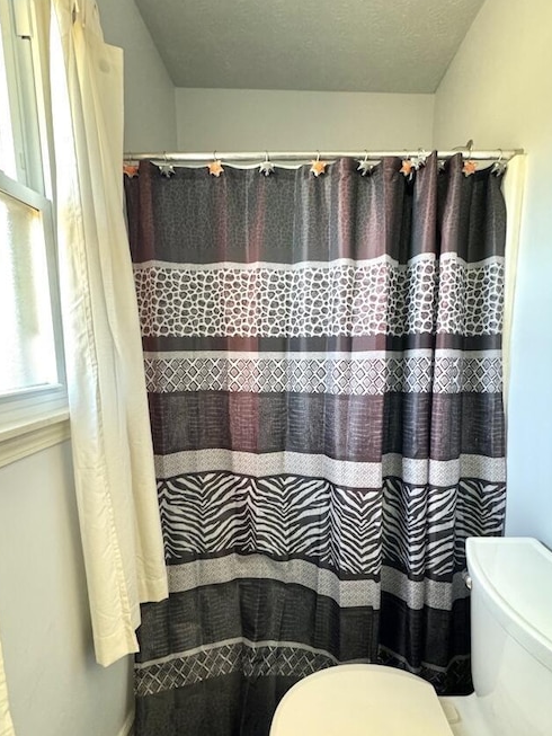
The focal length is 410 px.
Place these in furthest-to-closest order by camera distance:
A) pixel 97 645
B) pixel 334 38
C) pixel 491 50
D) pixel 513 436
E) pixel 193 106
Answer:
pixel 193 106
pixel 334 38
pixel 491 50
pixel 513 436
pixel 97 645

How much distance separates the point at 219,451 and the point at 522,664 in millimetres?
965

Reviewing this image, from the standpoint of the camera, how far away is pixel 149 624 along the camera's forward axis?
131 cm

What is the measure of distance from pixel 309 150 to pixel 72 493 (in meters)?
1.88

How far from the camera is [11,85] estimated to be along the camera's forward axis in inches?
40.0

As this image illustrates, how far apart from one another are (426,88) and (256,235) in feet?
4.58

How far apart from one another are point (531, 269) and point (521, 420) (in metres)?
0.43

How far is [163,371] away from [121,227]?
16.6 inches

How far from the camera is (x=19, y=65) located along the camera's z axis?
3.42ft

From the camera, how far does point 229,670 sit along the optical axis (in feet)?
4.39

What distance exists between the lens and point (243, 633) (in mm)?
1373

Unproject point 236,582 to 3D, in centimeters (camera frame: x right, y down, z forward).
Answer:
(-13, 74, 137)

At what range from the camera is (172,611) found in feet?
4.36

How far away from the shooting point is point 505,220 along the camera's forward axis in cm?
124

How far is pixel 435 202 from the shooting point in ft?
4.02

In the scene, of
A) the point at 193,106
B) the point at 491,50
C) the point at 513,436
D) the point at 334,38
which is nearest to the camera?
the point at 513,436

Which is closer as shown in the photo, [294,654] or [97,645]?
[97,645]

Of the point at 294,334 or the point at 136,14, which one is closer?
the point at 294,334

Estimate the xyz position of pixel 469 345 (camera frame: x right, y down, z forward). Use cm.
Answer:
(60, -6, 126)

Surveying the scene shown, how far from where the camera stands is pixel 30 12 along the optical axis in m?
1.04

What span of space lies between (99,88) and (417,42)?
1.30 metres

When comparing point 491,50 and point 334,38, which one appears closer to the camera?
point 491,50

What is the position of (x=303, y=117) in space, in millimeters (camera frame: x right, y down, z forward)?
(147, -1211, 2157)
